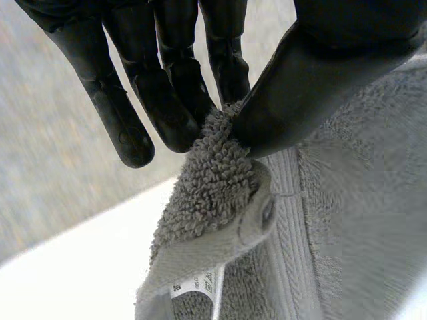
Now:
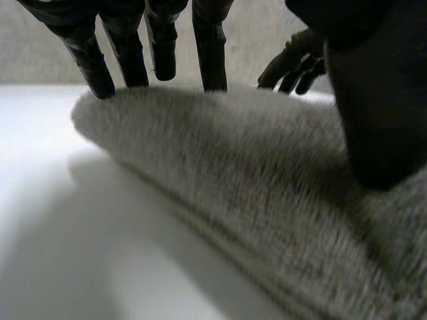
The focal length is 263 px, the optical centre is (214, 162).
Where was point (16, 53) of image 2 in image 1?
[153, 162]
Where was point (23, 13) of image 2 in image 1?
[151, 132]
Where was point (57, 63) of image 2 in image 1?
[179, 157]
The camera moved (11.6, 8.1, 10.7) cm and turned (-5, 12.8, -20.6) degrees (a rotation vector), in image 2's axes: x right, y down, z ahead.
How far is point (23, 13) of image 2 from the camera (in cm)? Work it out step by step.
Same point in image 1: (151, 132)
Lens distortion: small
Corrected for the turn = (151, 132) rotated by (5, -12.8, 20.6) degrees = (105, 72)
Parallax in x = 105 - 23 = 82 px
Pixels from centre = 105 - 214 = -109 px
Depth = (focal length * move right - pixels from centre * move ahead) / parallax = (263 * 11.6 - (-109) * 10.7) / 82 = (3050.8 - (-1166.3)) / 82 = 4217.1 / 82 = 51.4 cm
